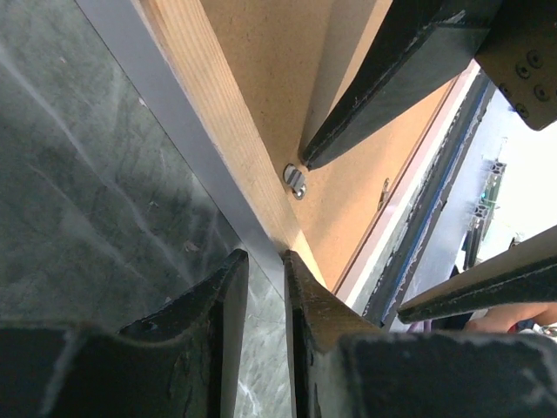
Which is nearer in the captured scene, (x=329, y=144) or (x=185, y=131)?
(x=185, y=131)

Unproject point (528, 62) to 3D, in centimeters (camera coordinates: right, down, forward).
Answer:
(8.3, -4.8, 12.3)

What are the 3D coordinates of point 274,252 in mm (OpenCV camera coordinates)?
(-1, 17, 146)

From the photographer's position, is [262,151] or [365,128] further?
[365,128]

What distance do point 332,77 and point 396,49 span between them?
49 mm

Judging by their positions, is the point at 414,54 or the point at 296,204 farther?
the point at 296,204

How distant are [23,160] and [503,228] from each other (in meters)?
1.200

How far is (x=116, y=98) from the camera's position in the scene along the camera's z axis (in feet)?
0.309

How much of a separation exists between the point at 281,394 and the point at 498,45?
226 mm

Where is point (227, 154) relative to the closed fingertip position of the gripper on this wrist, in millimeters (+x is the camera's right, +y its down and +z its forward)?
(-8, -33, -46)

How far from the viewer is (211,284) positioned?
0.102 m

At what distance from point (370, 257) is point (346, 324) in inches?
6.81

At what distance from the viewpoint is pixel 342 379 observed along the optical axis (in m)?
0.037

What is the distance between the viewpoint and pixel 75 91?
0.086 metres

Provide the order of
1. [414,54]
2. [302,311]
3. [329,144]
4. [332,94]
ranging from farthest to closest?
[332,94] > [329,144] > [414,54] > [302,311]

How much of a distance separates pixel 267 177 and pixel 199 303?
0.049 m

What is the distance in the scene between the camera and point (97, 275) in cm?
10.5

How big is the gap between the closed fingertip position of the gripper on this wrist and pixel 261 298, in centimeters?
4.3

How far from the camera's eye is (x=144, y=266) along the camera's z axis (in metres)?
0.118

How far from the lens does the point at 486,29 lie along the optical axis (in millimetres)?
126

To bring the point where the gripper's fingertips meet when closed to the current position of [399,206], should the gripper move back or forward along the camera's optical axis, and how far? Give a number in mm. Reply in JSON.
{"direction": "forward", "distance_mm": 113}

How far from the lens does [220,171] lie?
110 millimetres

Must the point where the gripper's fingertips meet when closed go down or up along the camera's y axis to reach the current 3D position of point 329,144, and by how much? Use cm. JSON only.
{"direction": "up", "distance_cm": 4.2}

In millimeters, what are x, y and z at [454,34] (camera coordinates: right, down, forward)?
(53, -53, 112)

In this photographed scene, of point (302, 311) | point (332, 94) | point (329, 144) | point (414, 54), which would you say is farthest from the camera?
point (332, 94)

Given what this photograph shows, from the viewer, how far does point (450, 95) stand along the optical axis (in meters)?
0.307

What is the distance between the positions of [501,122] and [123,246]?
2.643 feet
